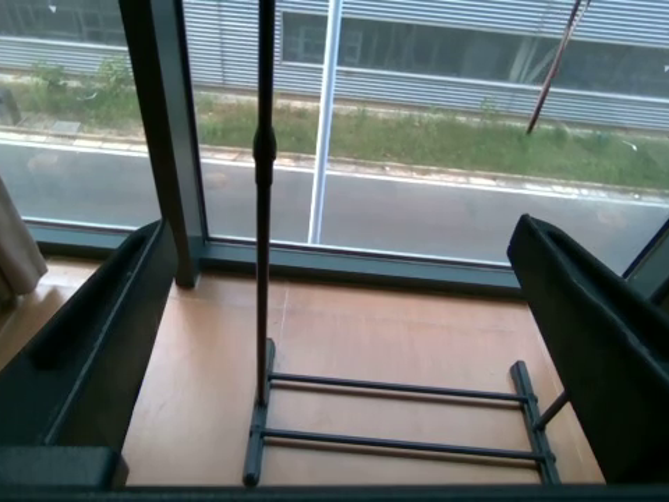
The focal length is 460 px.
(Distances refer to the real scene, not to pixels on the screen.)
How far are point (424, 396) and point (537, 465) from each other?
261mm

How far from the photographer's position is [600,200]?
1299 millimetres

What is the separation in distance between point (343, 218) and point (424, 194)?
23.6 centimetres

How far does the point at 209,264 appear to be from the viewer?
4.093 feet

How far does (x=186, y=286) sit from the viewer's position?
1197mm

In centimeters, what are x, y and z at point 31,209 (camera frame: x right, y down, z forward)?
(-93.9, -12.8, 136.3)

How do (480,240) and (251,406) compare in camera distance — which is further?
(480,240)

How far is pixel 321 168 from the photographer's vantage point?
1240mm

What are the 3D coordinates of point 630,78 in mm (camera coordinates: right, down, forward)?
(692, -403, 1094)

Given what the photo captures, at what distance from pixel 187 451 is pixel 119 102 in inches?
33.58

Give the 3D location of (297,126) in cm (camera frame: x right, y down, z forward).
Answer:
(-9.5, -32.0, 116.6)

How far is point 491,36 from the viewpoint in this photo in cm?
102.4

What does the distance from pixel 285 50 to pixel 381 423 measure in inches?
34.12

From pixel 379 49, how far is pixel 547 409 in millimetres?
902

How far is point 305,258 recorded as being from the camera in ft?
4.18

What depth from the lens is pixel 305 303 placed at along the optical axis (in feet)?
3.92

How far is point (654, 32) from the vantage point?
3.372ft

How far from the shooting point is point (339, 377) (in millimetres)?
1059

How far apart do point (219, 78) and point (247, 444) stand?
0.83 meters
